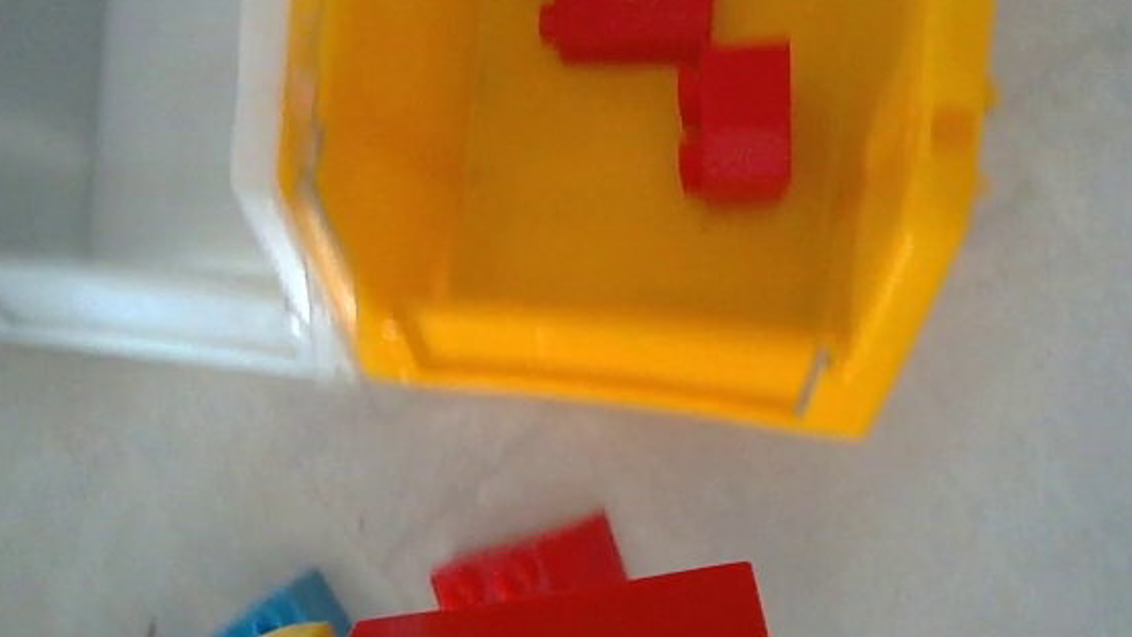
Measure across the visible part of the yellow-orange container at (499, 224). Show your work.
Physical size ≈ 12.3 cm
Edges: (285, 109), (977, 166)
Size in pixels = √((977 − 285)² + (166 − 109)²) = 694 px
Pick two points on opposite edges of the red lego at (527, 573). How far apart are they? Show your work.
Physical size ≈ 5.0 cm
Edges: (437, 602), (616, 545)
Size in pixels = √((616 − 437)² + (602 − 545)²) = 188 px
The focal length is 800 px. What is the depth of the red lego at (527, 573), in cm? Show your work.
Distance from the camera = focal length × physical size ÷ size in pixels = 800 × 5.0 ÷ 188 = 21.3 cm
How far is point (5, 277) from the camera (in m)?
0.206
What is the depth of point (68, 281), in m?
0.202
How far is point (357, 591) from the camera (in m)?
0.239
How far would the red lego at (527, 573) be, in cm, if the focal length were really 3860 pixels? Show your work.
Distance from the camera = focal length × physical size ÷ size in pixels = 3860 × 5.0 ÷ 188 = 102.7 cm
